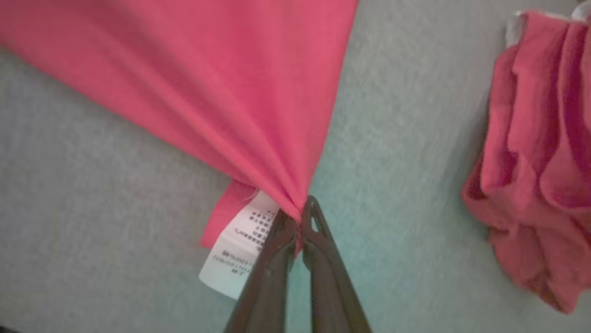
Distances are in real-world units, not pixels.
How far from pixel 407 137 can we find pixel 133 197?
15.2 cm

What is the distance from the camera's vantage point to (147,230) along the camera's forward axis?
0.345 feet

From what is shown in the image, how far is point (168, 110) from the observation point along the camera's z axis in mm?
102

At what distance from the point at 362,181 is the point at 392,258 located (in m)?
0.053

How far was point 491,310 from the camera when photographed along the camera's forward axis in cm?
17.0

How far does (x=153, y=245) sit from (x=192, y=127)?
58 millimetres

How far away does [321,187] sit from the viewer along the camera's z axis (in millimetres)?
125

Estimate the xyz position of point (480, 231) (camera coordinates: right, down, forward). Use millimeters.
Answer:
(135, 34, 161)

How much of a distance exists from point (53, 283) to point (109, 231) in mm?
37

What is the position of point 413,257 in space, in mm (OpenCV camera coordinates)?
(76, 47, 145)

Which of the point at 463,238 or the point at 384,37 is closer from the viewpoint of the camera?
the point at 384,37

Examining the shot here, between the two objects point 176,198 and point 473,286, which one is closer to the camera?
point 176,198

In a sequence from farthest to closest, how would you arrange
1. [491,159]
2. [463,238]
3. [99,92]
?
[463,238] → [491,159] → [99,92]

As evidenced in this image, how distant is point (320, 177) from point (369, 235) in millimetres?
46

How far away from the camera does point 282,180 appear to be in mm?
106

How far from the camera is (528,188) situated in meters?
0.112

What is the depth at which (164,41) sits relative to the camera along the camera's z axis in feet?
0.321

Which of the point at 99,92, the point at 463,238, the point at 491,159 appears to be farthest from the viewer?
the point at 463,238

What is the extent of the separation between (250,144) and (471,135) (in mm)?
153

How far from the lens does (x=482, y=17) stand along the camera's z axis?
0.165 m

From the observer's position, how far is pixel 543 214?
0.112 m

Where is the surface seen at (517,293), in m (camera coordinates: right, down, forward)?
(0.186, 0.091, 0.180)
